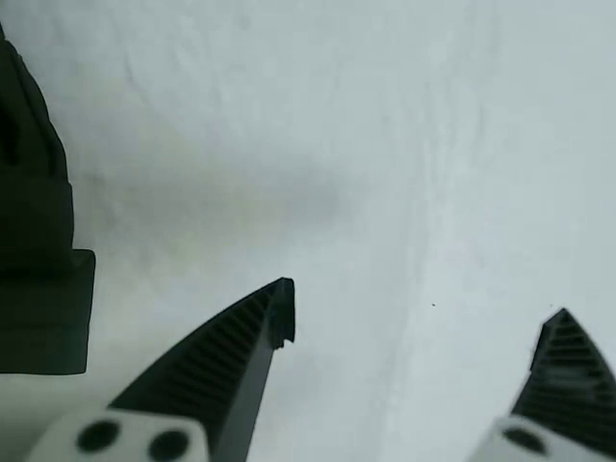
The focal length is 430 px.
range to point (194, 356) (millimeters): 96
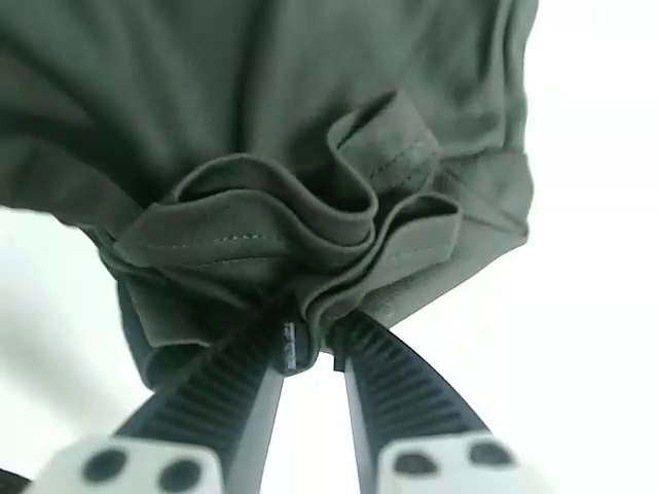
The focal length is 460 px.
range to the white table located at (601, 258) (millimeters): 187
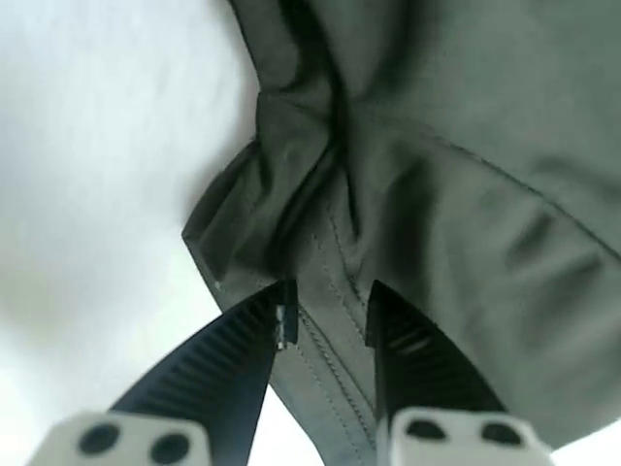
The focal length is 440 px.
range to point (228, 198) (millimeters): 121
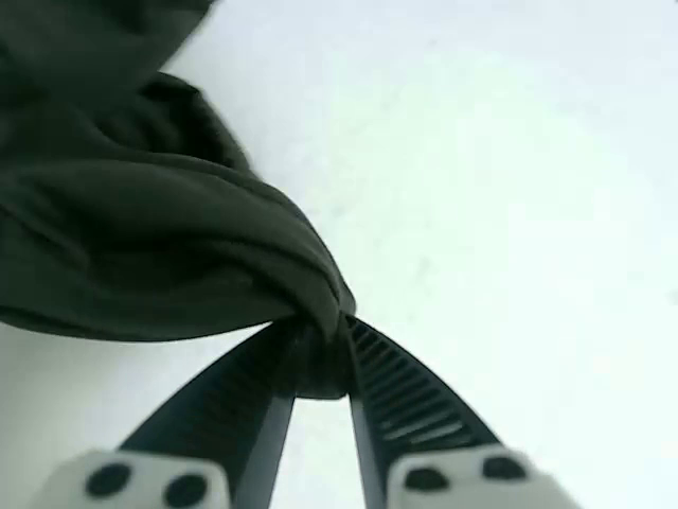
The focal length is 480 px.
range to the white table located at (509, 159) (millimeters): 293
